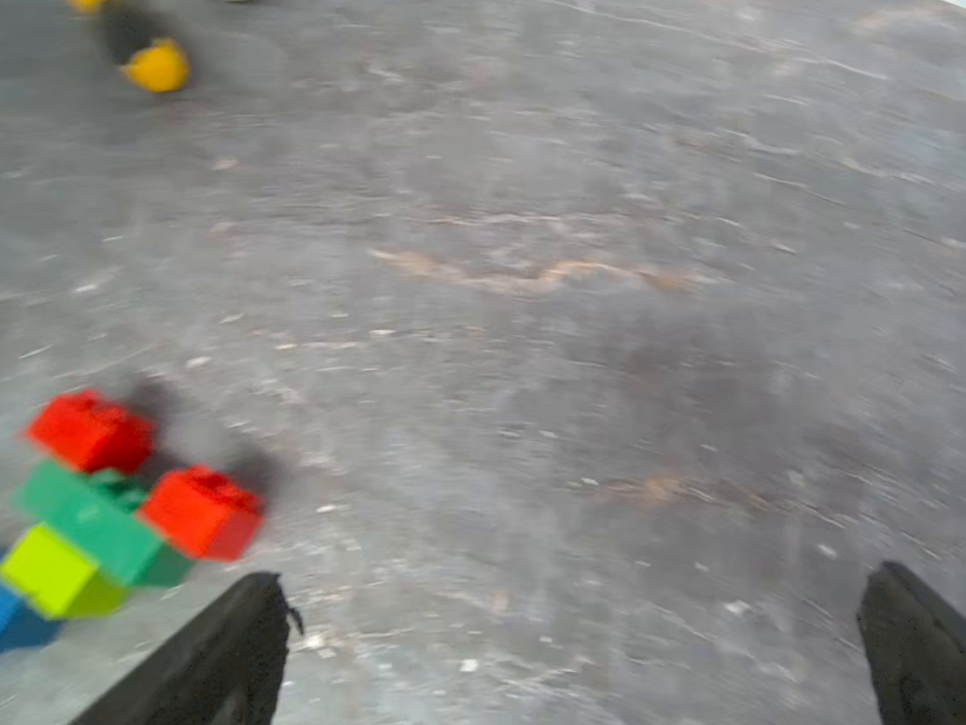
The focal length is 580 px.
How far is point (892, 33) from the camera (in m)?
0.395
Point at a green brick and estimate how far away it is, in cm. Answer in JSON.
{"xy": [86, 508], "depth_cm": 23.0}
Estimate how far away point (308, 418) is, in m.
0.278
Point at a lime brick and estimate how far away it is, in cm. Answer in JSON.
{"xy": [45, 570], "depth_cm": 22.1}
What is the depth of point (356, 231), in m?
0.321
